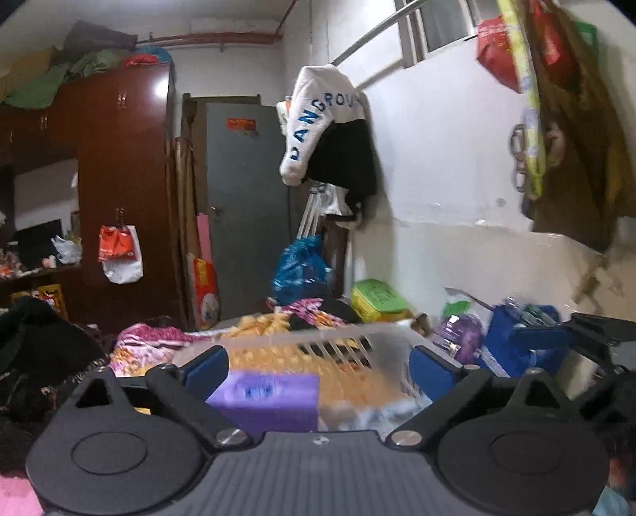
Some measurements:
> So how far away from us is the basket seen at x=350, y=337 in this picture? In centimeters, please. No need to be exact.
Roughly 37 centimeters from the viewpoint.
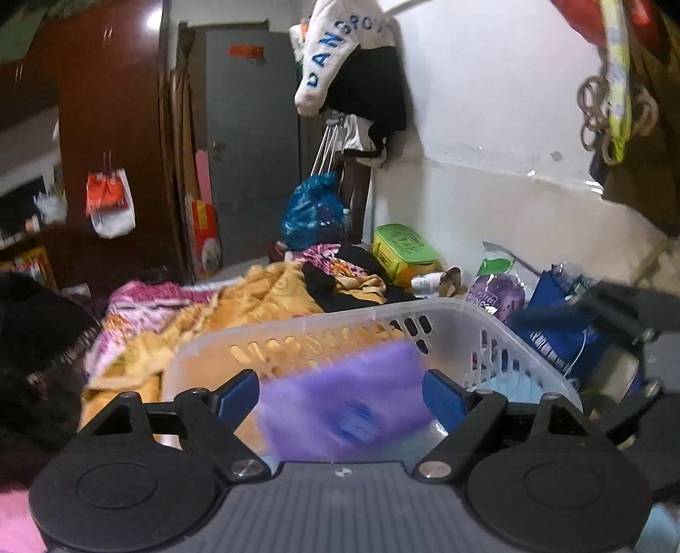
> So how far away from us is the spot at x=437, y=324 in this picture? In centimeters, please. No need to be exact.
Roughly 31 centimeters from the viewpoint.
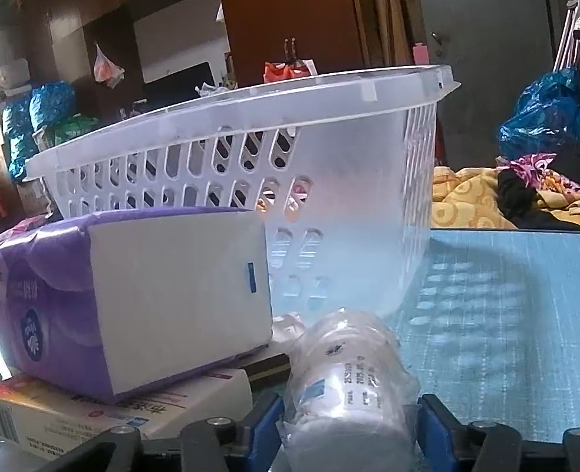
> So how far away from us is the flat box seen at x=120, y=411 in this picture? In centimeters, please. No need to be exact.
Roughly 14 centimeters from the viewpoint.
